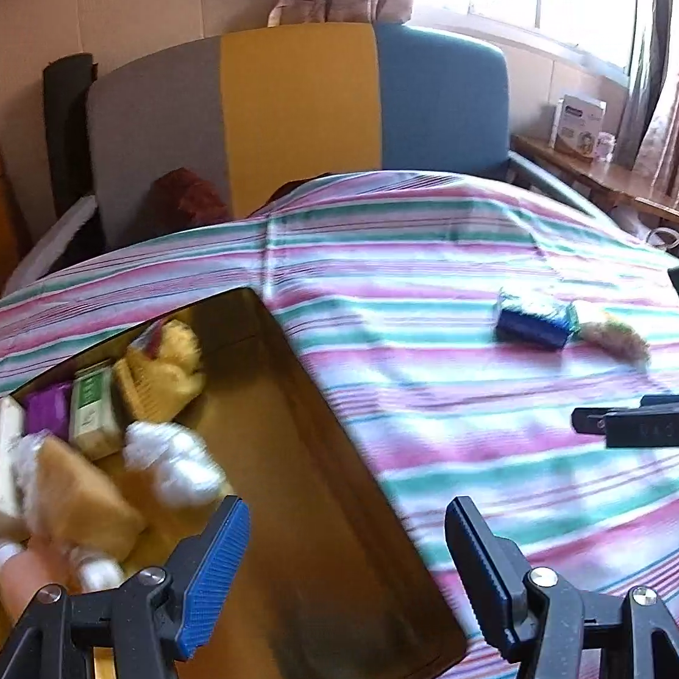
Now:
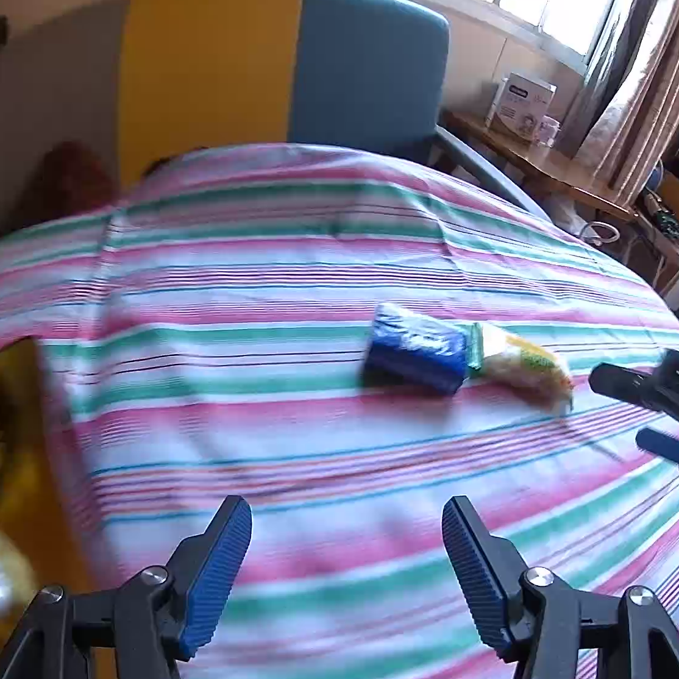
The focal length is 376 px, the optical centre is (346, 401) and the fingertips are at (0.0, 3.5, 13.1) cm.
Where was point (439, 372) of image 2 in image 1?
[551, 331]
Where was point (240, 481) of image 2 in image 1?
[423, 396]
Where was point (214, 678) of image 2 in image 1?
[418, 539]
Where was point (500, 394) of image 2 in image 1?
[594, 352]
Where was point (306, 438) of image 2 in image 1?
[466, 372]
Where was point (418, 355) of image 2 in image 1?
[534, 318]
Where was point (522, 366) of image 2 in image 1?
[609, 330]
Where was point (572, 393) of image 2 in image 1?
[649, 352]
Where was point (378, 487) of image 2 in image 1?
[521, 404]
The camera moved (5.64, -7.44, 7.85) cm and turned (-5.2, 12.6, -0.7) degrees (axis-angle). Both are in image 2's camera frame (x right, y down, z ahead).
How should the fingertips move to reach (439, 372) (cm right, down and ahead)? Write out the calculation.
In image 1: (551, 331)
Lens distortion: too large to triangulate
Depth by eye ≈ 26.1 cm
Right of the camera = (x − centre x) × depth ÷ focal length = (439 − 346) × 26.1 ÷ 376 = 6.5 cm
Down from the camera = (y − centre y) × depth ÷ focal length = (372 − 401) × 26.1 ÷ 376 = -2.0 cm
From the fingertips = (right, down, depth) − fingertips = (6.5, -2.0, 26.1) − (0.0, 3.5, 13.1) = (6.5, -5.5, 13.0) cm
Would closing now pinch that exact spot? no
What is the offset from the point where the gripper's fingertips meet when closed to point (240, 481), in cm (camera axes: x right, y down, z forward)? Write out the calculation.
In image 1: (423, 396)
Lens distortion: small
Without the rotation = (423, 396) rotated by (5.2, -12.6, 0.7) degrees = (340, 362)
Disparity in y = 362 − 481 = -119 px
Pixels from centre = 362 − 401 = -39 px
Depth = (focal length × move down − pixels from centre × move ahead) ÷ disparity = (376 × (-7.44) − (-39) × 7.85) ÷ (-119) = (-2797.44 − (-306.15)) ÷ (-119) = -2491.29 ÷ (-119) = 20.9 cm
Right of the camera ≈ -6.2 cm
Down from the camera ≈ 4.6 cm
From the fingertips = (right, down, depth) − fingertips = (-6.2, 4.6, 20.9) − (0.0, 3.5, 13.1) = (-6.2, 1.1, 7.8) cm
Would closing now pinch that exact spot? no
